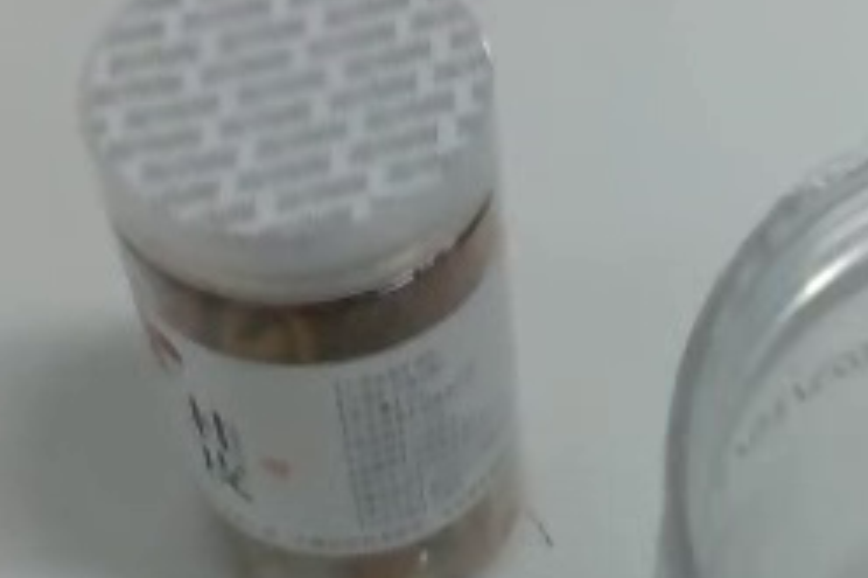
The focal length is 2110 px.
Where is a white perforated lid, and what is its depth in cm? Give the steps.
Location: (288, 103)
Edges: (85, 129), (491, 112)
Size in the image = √((491 − 85)² + (129 − 112)²) = 406 px
Physical size ≈ 6.1 cm
Distance from the camera = focal length × physical size / size in the image = 2110 × 6.1 / 406 = 31.7 cm
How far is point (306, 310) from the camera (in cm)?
32.6
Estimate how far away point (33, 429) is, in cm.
43.4
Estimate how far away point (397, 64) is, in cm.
33.1
